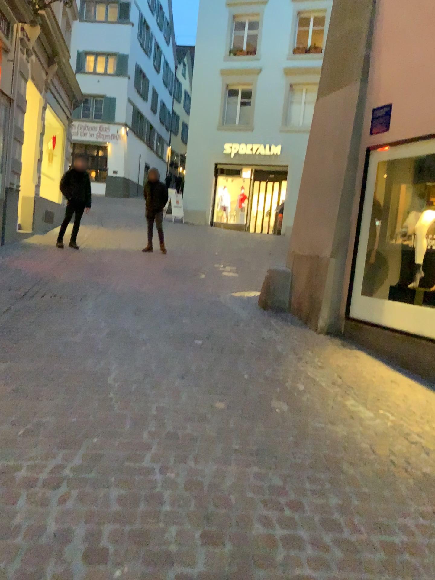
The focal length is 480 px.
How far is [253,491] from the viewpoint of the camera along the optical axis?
2.20 metres

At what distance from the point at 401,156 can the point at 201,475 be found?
3680 mm

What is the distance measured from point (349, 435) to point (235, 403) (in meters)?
0.74

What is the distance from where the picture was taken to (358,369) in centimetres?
430

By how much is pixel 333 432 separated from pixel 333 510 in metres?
0.81

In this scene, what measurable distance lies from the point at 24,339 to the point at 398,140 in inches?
150

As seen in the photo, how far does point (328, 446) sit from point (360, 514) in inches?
23.5

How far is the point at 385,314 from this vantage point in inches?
183

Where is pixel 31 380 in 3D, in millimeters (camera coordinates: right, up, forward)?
(-1173, -615, 3045)

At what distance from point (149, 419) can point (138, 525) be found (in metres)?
0.92

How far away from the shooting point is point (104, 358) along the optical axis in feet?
11.9

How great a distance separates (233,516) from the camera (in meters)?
2.00

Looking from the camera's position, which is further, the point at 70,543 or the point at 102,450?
the point at 102,450

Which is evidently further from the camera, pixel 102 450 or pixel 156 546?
pixel 102 450

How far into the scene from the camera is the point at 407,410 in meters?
3.54

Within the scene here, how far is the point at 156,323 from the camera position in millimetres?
4754

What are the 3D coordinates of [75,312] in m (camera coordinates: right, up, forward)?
(-1.41, -0.29, 4.77)

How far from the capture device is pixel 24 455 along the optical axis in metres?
2.21

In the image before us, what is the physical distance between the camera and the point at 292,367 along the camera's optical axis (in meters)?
4.07

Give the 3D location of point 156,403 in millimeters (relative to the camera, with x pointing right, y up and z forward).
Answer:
(-374, -741, 2973)
